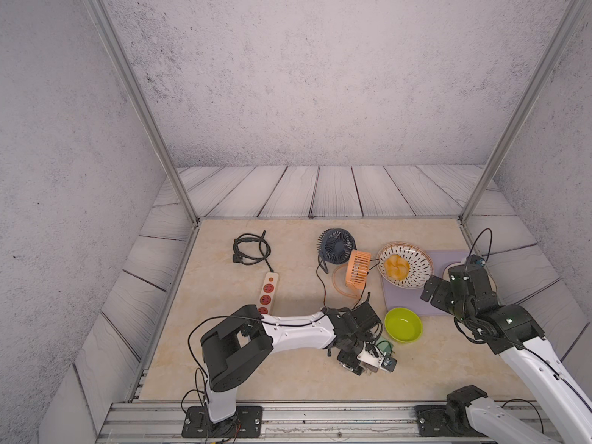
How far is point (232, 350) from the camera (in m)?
0.480
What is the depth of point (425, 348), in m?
0.878
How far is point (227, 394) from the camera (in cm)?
55.6
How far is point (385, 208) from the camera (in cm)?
123.3
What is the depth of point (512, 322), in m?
0.483
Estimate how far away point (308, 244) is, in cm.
114.7
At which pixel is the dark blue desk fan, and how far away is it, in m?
(335, 246), 1.019 m
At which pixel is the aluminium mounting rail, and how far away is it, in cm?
(381, 422), 75.9 cm
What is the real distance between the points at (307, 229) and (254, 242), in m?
0.224
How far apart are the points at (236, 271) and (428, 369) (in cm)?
71.5
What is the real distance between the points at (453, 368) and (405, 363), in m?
0.140
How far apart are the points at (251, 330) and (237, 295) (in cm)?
51.8
